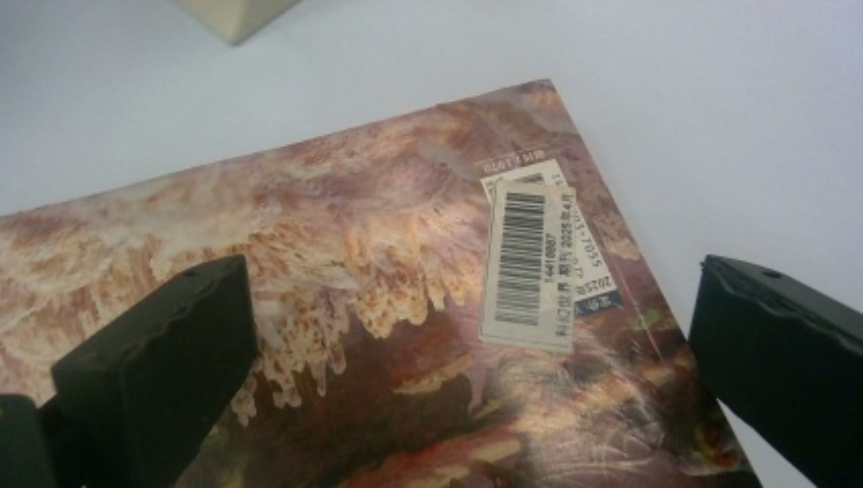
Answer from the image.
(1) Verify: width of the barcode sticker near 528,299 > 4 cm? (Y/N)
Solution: N.
